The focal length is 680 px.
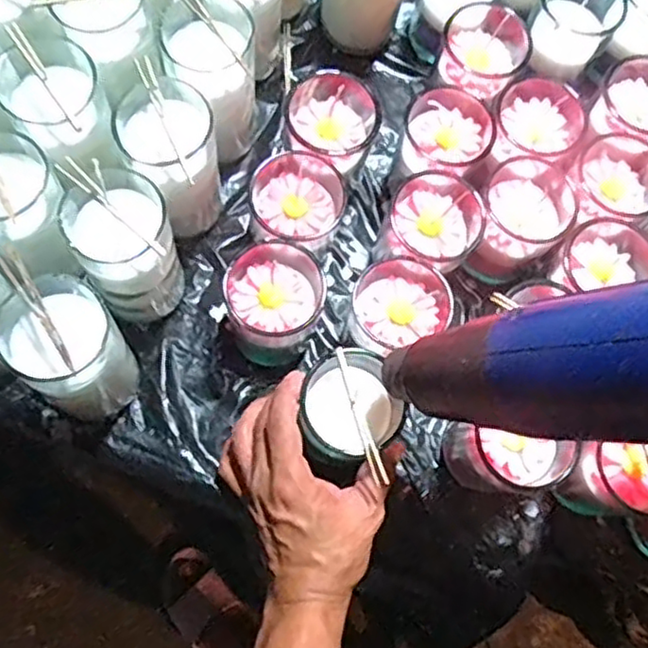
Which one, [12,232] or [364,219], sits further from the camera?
[364,219]

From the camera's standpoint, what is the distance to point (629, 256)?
1.693 ft

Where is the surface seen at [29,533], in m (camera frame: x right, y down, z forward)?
(-0.500, 0.356, 1.151)

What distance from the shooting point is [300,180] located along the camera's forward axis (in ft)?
1.649

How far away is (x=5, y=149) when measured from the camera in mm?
464

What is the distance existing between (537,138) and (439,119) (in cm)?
8.3

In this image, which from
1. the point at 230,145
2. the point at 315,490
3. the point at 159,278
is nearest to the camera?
the point at 315,490

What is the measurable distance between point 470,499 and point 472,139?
28.2 centimetres

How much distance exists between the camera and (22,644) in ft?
3.576

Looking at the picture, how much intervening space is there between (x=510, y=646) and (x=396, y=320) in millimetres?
916

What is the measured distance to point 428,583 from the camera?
0.520 meters

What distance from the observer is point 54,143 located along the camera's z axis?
0.473 meters

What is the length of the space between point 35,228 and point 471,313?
34.4cm

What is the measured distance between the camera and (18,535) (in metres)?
1.145

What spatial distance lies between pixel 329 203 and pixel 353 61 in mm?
199

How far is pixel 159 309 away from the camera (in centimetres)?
53.2

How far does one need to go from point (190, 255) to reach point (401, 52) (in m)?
0.280

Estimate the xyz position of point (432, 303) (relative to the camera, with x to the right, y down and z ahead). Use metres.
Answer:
(0.079, -0.015, 0.494)

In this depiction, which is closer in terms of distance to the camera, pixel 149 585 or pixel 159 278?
pixel 159 278

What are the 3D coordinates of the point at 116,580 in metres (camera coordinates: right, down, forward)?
(-0.357, 0.441, 1.166)

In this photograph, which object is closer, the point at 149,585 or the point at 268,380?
the point at 268,380

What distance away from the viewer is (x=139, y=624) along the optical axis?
114.6 cm

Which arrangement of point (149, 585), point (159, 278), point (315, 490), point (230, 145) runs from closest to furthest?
point (315, 490) → point (159, 278) → point (230, 145) → point (149, 585)
